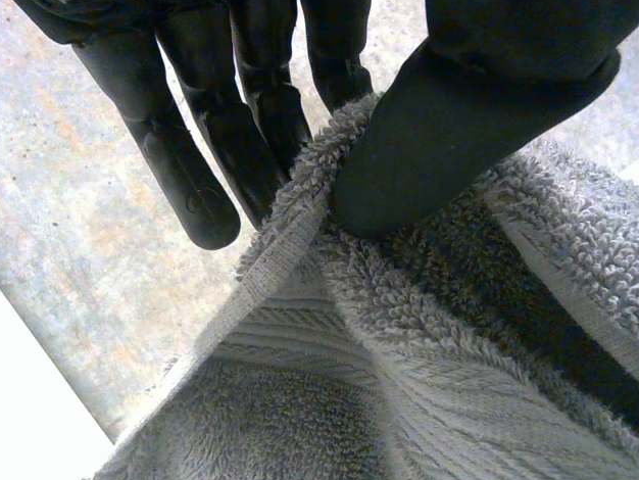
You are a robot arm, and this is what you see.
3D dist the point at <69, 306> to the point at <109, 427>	0.217 meters.
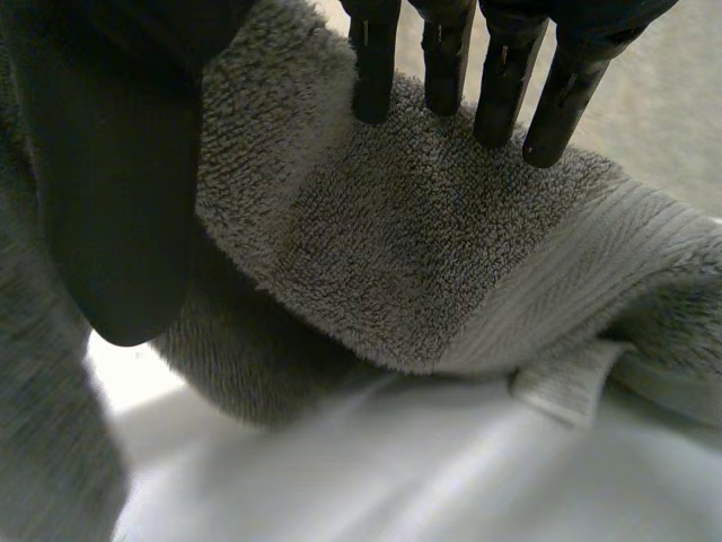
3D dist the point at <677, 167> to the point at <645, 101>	0.090 meters.
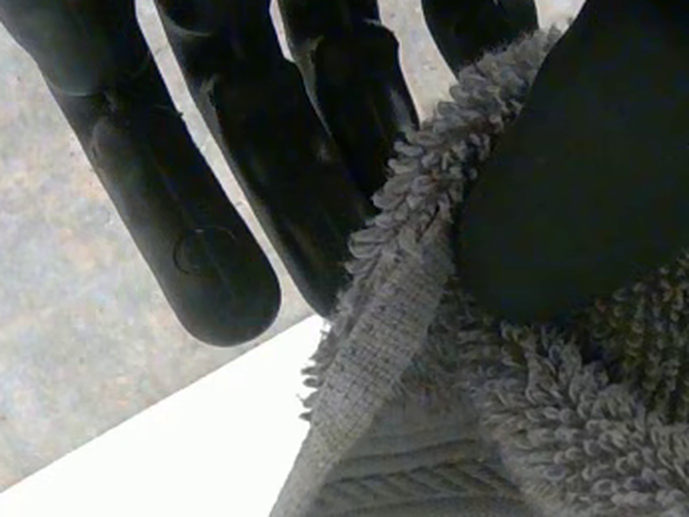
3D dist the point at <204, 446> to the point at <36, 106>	0.307 meters.
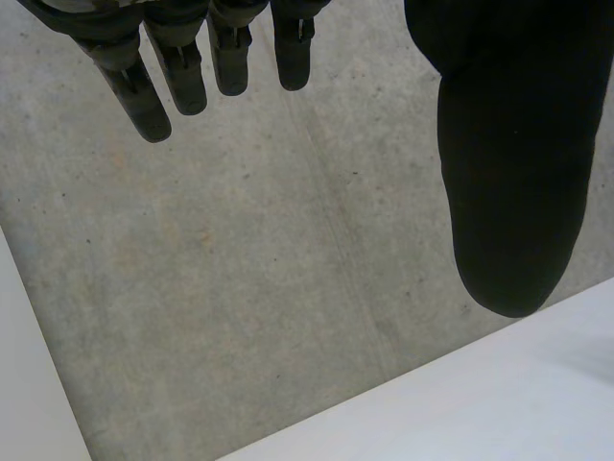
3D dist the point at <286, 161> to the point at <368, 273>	0.281 meters.
